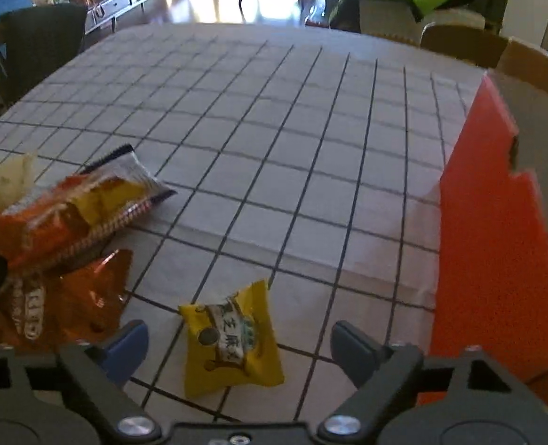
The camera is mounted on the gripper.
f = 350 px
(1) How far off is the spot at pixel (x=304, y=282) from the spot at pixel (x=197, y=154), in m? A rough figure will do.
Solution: Best guess: 0.14 metres.
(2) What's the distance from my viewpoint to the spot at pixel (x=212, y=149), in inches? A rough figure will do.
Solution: It's 11 inches away.
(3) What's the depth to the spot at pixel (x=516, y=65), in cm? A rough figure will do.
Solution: Depth: 52 centimetres.
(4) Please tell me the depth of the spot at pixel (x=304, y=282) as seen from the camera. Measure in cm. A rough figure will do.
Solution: 20 centimetres from the camera.
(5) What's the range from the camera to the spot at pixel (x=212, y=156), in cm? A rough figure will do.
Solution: It's roughly 27 centimetres from the lens.
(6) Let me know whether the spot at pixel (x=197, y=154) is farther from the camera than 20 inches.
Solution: No
